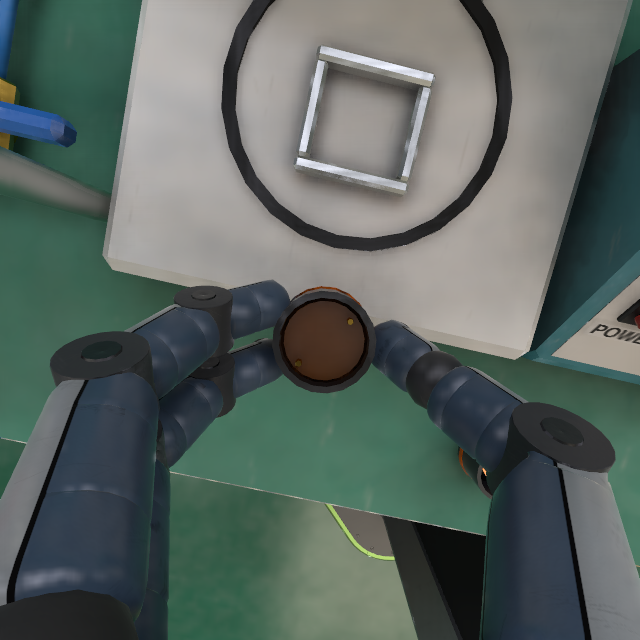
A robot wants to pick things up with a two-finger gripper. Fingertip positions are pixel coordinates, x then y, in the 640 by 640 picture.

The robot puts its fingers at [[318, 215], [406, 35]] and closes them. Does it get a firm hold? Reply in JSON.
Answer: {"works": true}

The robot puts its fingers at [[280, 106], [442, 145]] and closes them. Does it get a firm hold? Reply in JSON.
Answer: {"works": true}

